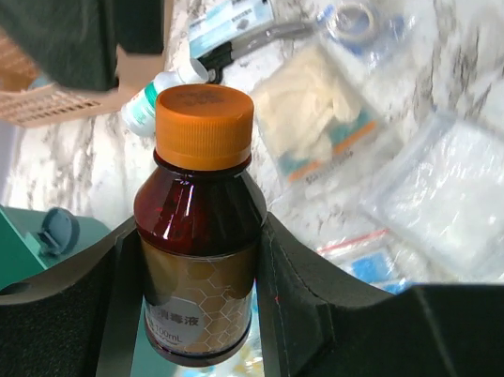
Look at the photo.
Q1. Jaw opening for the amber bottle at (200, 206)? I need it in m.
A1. 0.039 metres

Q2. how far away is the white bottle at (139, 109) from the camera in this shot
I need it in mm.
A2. 384 millimetres

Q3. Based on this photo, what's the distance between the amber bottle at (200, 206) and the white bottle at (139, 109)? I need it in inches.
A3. 11.8 inches

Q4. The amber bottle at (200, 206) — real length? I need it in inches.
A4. 3.8 inches

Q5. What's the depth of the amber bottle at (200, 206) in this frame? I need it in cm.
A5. 10.5 centimetres

